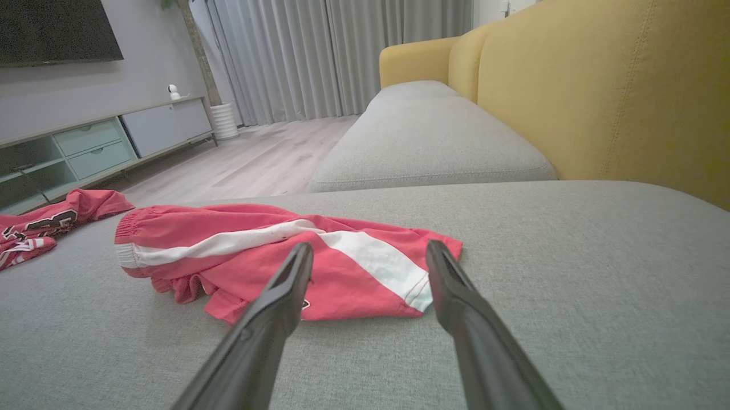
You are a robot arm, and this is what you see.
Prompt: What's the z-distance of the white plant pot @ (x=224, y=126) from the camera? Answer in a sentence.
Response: Relative to the camera, the white plant pot @ (x=224, y=126) sits at a depth of 314.5 cm.

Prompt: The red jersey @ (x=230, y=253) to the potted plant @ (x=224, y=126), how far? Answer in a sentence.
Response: The real-world distance between the red jersey @ (x=230, y=253) and the potted plant @ (x=224, y=126) is approximately 347.1 cm.

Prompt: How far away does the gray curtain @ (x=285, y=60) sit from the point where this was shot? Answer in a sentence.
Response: The z-distance from the camera to the gray curtain @ (x=285, y=60) is 348.7 cm.

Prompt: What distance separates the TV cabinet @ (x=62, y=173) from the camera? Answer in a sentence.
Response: The distance between the camera and the TV cabinet @ (x=62, y=173) comes out to 161.8 cm.

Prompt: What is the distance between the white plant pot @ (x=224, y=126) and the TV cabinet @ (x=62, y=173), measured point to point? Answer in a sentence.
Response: A straight line from the white plant pot @ (x=224, y=126) to the TV cabinet @ (x=62, y=173) would be 174.9 cm long.

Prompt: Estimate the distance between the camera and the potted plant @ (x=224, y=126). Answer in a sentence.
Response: From where the picture was taken, the potted plant @ (x=224, y=126) is about 314.5 cm away.

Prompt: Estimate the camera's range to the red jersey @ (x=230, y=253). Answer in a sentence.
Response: In this image, the depth of the red jersey @ (x=230, y=253) is roughly 22.8 cm.

